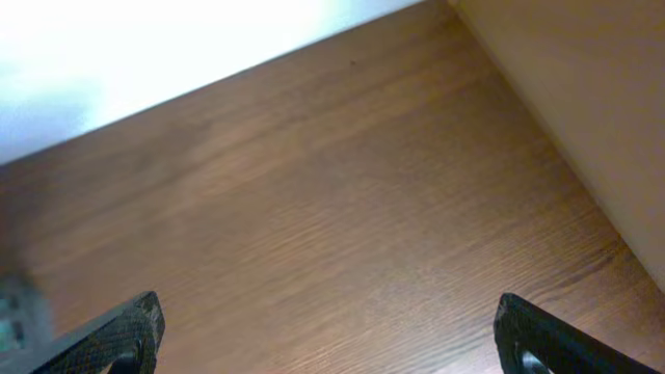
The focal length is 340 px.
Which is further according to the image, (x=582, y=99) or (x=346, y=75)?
(x=346, y=75)

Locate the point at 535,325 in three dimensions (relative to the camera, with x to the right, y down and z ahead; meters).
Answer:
(0.047, 0.032, 0.077)

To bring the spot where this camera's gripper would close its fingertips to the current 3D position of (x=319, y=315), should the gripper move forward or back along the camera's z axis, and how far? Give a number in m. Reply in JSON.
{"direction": "forward", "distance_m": 0.261}

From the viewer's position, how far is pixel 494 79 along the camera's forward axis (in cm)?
44.2

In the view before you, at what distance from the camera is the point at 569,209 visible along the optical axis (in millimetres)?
390

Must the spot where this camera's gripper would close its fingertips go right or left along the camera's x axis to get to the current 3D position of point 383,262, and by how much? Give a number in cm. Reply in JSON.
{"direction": "right", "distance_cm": 6.0}

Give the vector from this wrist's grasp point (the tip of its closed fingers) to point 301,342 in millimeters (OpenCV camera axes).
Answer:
(-28, 128, 253)

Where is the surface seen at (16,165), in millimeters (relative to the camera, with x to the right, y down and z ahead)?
(-381, -24, 406)

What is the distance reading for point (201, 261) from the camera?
37.3 centimetres

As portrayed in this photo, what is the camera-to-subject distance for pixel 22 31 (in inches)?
10.96

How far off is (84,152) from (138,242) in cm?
14.0

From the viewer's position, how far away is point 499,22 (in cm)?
41.4

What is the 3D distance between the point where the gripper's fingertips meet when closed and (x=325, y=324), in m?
0.282

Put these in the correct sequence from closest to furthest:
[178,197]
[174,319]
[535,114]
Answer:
[174,319] < [178,197] < [535,114]

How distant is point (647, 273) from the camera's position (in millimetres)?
368

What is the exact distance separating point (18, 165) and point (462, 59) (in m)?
0.578

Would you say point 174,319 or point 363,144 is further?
point 363,144

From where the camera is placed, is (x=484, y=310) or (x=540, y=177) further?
(x=540, y=177)

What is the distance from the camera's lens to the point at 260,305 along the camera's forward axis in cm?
35.9

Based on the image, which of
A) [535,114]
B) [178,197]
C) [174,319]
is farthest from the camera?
[535,114]

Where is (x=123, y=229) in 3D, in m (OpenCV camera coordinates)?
(-0.236, 0.050, 0.383)

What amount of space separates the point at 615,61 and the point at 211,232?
1.439 ft

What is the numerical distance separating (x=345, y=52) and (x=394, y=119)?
0.118 m

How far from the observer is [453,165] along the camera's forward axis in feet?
1.331

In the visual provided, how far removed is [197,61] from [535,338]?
423 mm

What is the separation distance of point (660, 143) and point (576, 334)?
347mm

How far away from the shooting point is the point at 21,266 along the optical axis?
370mm
